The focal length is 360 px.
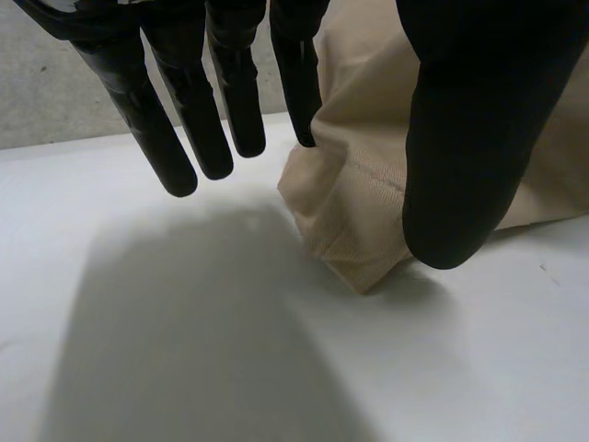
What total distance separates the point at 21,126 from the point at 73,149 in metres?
0.09

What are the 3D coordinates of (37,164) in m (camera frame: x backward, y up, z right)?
(-0.446, 0.074, -0.322)

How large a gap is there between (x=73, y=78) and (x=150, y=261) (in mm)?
378

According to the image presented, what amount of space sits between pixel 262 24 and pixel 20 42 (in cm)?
33.9

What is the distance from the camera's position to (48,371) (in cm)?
21.0

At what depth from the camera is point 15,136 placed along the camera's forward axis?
505mm

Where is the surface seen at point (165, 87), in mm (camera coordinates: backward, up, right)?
(-553, 211, -200)

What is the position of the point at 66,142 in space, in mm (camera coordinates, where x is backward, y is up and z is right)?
(-523, 119, -334)

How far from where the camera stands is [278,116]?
0.62 m

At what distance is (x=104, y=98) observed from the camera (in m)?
0.53

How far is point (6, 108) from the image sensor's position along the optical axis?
49.2cm

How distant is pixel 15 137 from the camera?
505 mm

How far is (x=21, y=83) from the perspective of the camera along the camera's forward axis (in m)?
0.49

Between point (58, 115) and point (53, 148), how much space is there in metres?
0.06

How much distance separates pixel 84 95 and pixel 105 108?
31 millimetres

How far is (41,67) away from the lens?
0.49 meters

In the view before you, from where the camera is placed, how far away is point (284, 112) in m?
0.64

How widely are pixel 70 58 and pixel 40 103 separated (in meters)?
0.08
